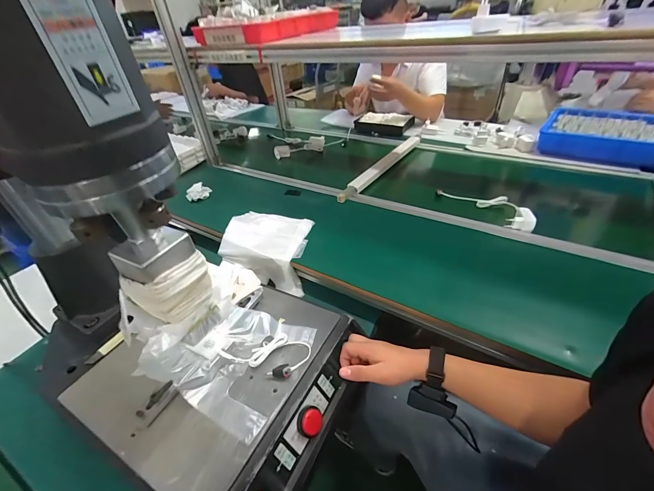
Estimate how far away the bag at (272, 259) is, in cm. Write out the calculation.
Edge pixels: (220, 245), (300, 256)
Physical size ≈ 21.6 cm
Apparent size = √((300 - 220)² + (256 - 245)²) = 81 px
Focal length ≈ 320 px
Depth = focal length · physical size / apparent size = 320 · 21.6 / 81 = 85.3 cm
